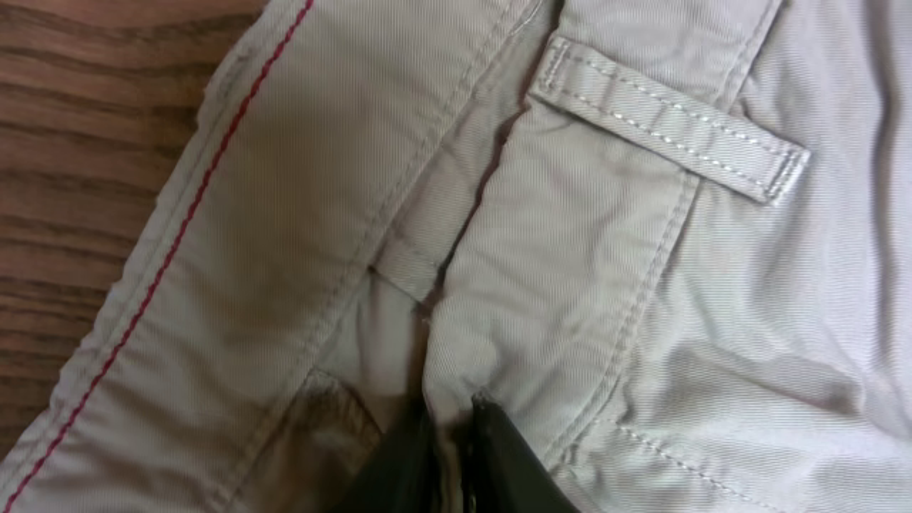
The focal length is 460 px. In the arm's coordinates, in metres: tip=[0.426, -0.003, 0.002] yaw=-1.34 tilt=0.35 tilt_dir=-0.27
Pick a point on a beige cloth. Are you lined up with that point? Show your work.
Beige cloth: at (552, 204)
Where the gripper would land: (452, 421)
Gap right in the image ≈ 0.021 m
Gap up in the image ≈ 0.044 m
Image right, in the arm's axes = (cos(yaw), sin(yaw)) = (cos(-1.34), sin(-1.34)) = (0.229, -0.973)
Image up, in the arm's axes = (-sin(yaw), cos(yaw)) = (0.973, 0.229)
Move = gap right · image right + gap up · image up = 0.021 · (0.229, -0.973) + 0.044 · (0.973, 0.229) = (0.048, -0.010) m
New position = tip + move = (0.426, -0.003) + (0.048, -0.010) = (0.474, -0.013) m
Length of the move = √(0.048² + (-0.010)²) = 0.049 m
Lined up (within 0.02 m)? 0.049 ≥ 0.02, so no
